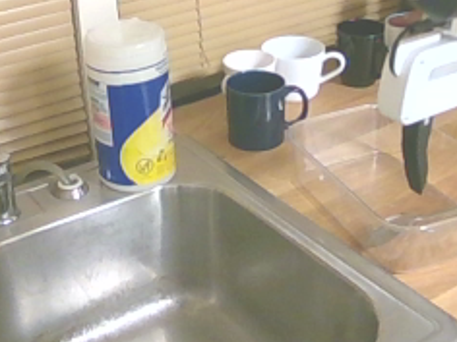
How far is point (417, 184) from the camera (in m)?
0.79
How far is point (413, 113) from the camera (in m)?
0.72
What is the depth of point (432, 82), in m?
0.72
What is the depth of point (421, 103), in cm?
72.3
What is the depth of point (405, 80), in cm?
70.4
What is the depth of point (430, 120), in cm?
75.2
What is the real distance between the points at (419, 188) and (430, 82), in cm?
12.8
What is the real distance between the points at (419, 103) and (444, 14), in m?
0.15
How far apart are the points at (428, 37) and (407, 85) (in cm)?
5.3
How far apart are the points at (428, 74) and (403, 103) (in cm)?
3.8
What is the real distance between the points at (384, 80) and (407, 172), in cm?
12.6
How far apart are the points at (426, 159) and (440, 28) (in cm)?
13.9
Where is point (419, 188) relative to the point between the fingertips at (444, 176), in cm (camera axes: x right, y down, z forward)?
-3.8, 0.8, -3.0
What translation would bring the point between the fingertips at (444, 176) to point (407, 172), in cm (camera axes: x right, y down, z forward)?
-4.7, -0.7, -2.3
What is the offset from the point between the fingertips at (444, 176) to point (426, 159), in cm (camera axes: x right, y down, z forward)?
-3.5, -2.3, -4.5
